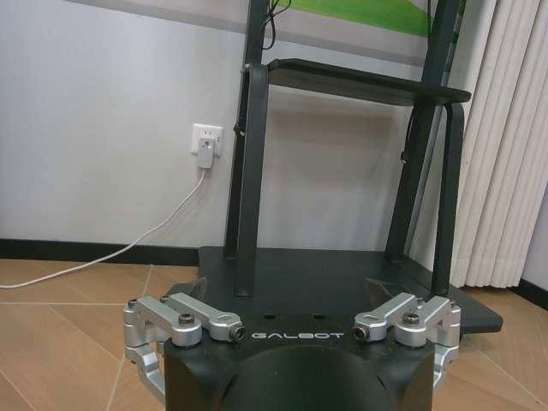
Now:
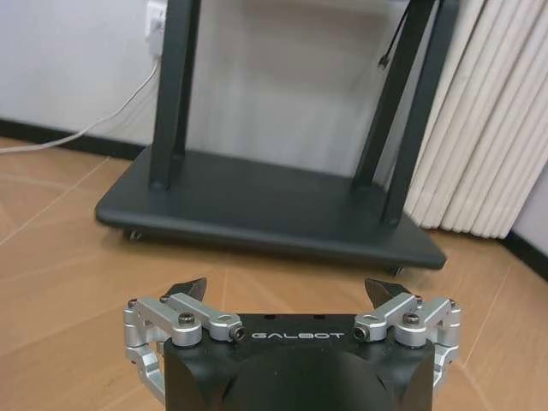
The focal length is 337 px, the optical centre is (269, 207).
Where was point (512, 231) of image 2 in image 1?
[522, 279]
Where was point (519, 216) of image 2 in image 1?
[525, 265]
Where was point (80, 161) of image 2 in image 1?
[133, 272]
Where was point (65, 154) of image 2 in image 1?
[113, 268]
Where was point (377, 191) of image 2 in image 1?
[411, 263]
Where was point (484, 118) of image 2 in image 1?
[485, 191]
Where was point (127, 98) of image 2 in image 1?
[174, 207]
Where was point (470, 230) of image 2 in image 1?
[490, 284]
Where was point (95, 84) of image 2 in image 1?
[144, 198]
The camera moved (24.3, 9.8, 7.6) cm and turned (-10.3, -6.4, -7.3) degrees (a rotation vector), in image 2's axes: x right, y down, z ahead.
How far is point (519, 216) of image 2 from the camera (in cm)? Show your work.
In image 1: (525, 265)
Lens distortion: small
With the camera's turn undone = (525, 265) rotated by (10.3, 6.4, 7.3) degrees = (576, 243)
Parallax in x = 576 - 519 = 57 px
Pixels from centre = 576 - 269 = 307 px
Depth = (focal length * move right - pixels from centre * move ahead) / parallax = (337 * 24.3 - 307 * 7.6) / 57 = (8189.1 - 2333.2) / 57 = 5855.9 / 57 = 102.7 cm
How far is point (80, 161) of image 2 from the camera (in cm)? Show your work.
In image 1: (133, 272)
Lens distortion: small
With the camera's turn undone = (133, 272) rotated by (10.3, 6.4, 7.3) degrees = (174, 195)
Parallax in x = 174 - 80 = 94 px
Pixels from centre = 174 - 269 = -95 px
Depth = (focal length * move right - pixels from centre * move ahead) / parallax = (337 * 24.3 - (-95) * 7.6) / 94 = (8189.1 - (-722)) / 94 = 8911.1 / 94 = 94.8 cm
